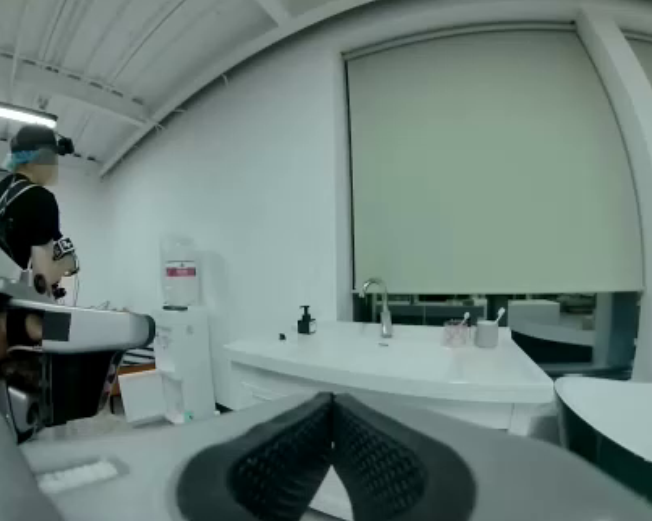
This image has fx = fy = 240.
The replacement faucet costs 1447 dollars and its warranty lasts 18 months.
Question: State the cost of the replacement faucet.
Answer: The replacement faucet costs 1447 dollars.

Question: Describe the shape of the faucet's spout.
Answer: Curved, like an upside-down U

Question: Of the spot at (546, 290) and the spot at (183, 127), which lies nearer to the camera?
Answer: spot at (546, 290)

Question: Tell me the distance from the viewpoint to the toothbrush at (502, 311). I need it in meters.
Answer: 0.8

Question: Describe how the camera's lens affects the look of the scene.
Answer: The wide-angle lens bends straight lines, so the counter and the window frame look curved.

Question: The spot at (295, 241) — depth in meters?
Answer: 1.4

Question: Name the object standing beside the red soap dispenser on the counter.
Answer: The pump dispenser on the counter is black, not red, and a small dark object lies beside it.

